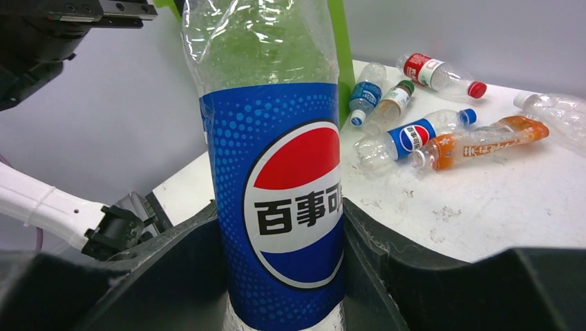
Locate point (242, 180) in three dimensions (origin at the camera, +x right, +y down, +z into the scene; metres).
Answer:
(-0.014, 0.004, 0.087)

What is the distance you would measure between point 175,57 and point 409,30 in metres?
0.57

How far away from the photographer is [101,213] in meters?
0.48

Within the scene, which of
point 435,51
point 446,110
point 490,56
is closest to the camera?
point 446,110

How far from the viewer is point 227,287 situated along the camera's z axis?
11.4 cm

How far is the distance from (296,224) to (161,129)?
2.510 ft

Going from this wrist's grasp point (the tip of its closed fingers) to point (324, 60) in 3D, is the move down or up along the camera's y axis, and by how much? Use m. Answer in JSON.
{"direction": "up", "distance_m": 0.050}

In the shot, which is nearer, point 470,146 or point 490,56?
point 470,146

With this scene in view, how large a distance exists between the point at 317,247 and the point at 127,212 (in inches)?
19.85

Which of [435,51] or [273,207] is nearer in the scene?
[273,207]

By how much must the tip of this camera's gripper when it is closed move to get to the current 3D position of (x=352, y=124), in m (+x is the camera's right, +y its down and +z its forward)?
(0.147, -0.114, 0.555)

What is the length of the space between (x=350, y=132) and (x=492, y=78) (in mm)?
326

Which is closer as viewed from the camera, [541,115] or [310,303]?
[310,303]

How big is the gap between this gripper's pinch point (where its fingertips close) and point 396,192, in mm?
419

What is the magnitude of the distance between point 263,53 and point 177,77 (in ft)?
2.43

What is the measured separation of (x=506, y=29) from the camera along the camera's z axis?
22.31 inches

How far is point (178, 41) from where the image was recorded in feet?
2.33

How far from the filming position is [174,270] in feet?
0.22

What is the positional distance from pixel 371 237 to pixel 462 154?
18.86 inches

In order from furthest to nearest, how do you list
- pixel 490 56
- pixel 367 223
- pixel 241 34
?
pixel 490 56 > pixel 367 223 > pixel 241 34

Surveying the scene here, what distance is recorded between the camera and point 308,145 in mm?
87

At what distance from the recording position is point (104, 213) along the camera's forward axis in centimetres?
48.2

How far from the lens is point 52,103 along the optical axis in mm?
610

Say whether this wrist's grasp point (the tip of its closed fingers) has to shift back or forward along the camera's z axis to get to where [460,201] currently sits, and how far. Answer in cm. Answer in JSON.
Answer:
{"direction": "forward", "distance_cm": 32.1}

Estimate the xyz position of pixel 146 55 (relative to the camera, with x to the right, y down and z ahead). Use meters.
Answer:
(-0.331, -0.251, 0.681)

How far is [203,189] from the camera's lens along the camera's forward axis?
708 mm

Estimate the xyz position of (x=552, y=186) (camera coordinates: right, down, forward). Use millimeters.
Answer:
(388, 32, 439)
